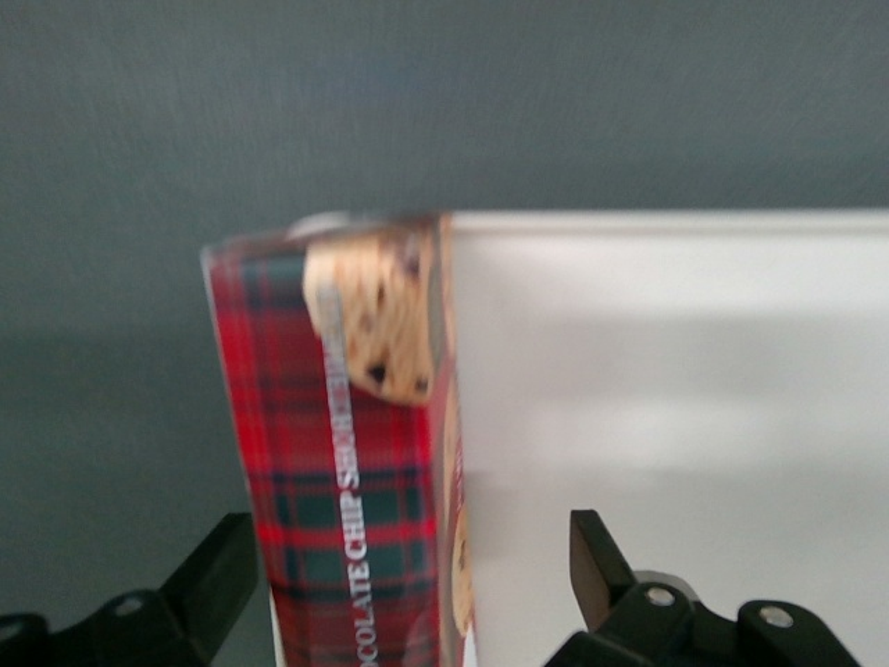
the red cookie box at (x=356, y=474) up/down offset (gripper frame) (millimetres; positive means up): +35
the red cookie box at (x=356, y=474) sideways distance from gripper (millimetres; count right as positive): -6
estimated depth of the red cookie box at (x=356, y=474) (millimetres): 107
